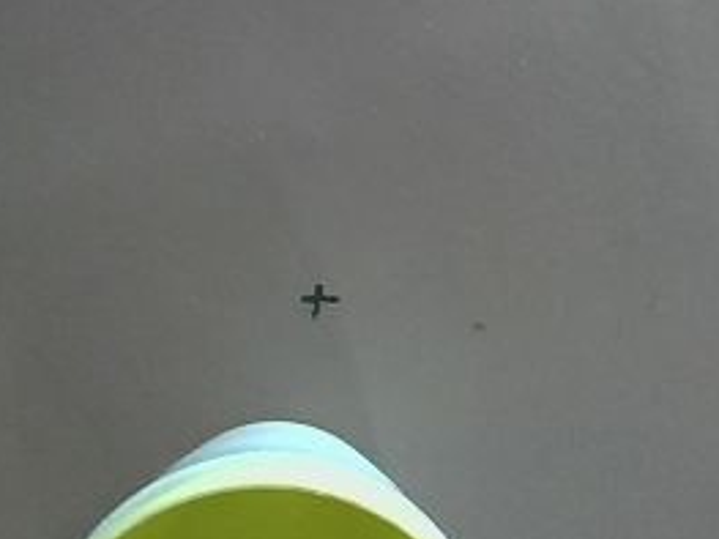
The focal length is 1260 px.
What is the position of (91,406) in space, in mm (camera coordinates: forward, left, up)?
(296, 62, -31)

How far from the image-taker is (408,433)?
0.299 meters

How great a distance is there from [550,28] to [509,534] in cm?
11.7

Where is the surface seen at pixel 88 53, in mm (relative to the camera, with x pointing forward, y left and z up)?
(290, 63, 50)

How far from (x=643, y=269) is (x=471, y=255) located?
4.0 centimetres

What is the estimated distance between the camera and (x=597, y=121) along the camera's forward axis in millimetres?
296

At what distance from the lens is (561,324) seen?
0.980 feet

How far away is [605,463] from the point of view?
0.301 m

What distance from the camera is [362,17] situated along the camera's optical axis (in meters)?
0.292

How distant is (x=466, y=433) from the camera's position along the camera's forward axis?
30.0cm

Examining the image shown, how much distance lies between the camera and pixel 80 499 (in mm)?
297

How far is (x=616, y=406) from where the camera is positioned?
0.301 meters

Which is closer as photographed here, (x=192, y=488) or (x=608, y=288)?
(x=192, y=488)

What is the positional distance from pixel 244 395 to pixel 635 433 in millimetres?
90

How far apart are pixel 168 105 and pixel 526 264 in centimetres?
9.1

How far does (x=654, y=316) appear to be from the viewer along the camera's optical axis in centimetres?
29.9

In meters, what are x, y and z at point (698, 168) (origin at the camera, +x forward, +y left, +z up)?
(0.298, -0.079, 0.024)

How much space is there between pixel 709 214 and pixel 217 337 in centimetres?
11.8

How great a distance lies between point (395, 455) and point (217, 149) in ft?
0.268
